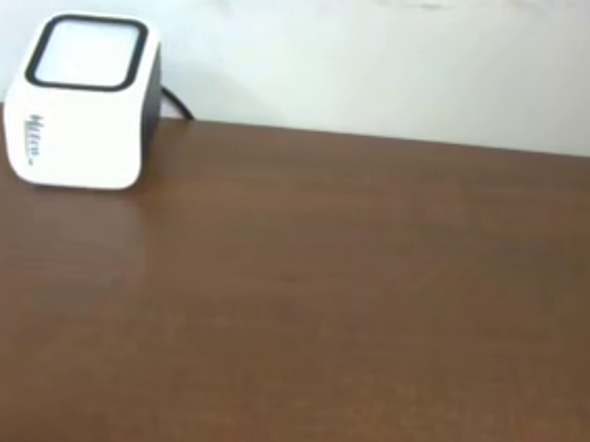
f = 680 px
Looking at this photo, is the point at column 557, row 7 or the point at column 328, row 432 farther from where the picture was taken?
the point at column 557, row 7

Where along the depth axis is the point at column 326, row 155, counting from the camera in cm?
57.2 cm

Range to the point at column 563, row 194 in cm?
53.9 cm

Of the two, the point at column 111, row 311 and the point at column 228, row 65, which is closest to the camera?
the point at column 111, row 311

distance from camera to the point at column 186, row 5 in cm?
58.0 cm

